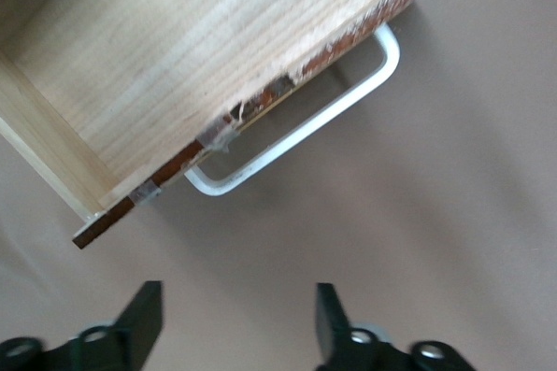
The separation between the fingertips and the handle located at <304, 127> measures 125 mm.
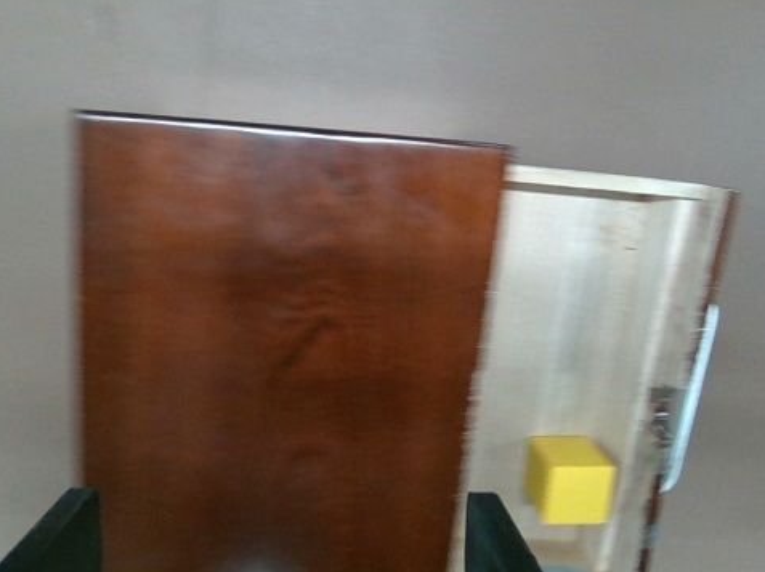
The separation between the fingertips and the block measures 369 mm.
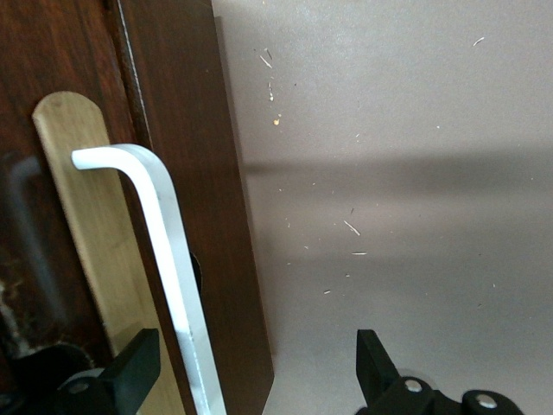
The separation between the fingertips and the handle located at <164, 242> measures 73 mm.
